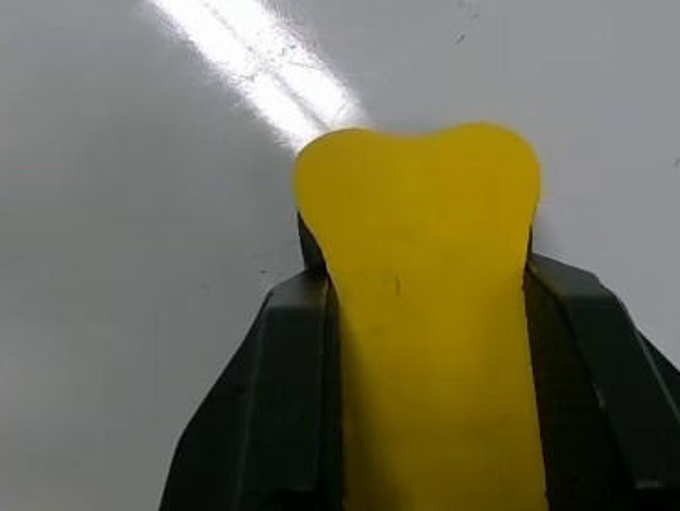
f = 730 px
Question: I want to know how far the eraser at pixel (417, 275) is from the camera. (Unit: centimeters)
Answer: 9.4

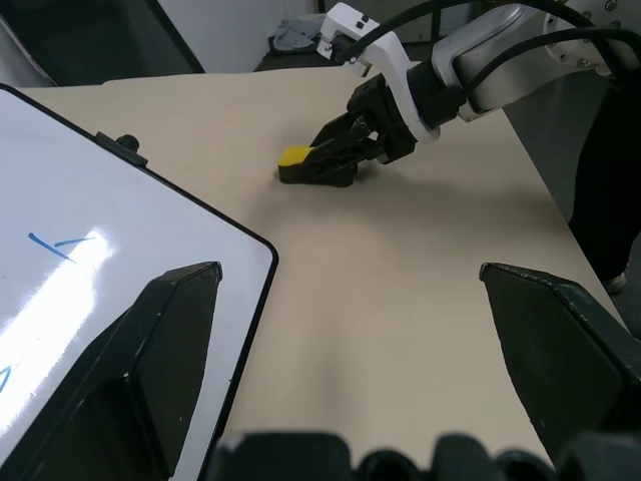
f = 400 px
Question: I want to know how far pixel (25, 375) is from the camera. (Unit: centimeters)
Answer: 15.0

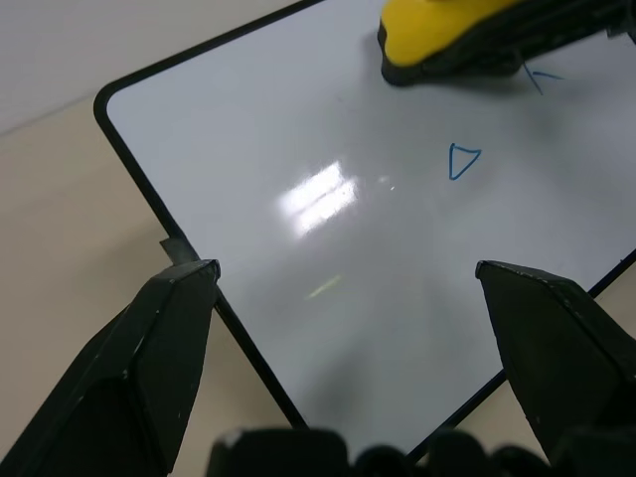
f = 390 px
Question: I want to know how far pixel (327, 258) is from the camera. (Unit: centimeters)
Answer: 15.6

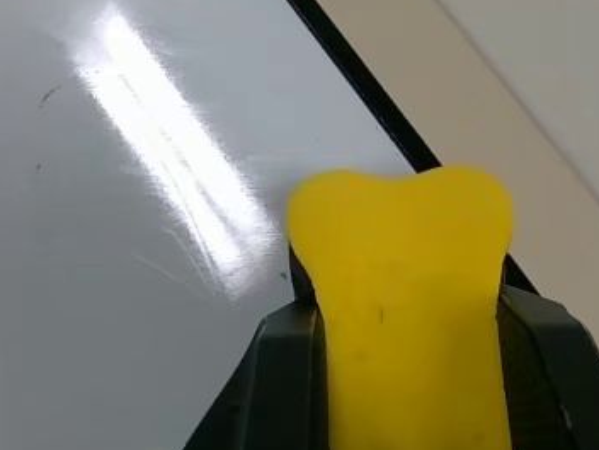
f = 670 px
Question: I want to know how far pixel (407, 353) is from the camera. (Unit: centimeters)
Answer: 8.7

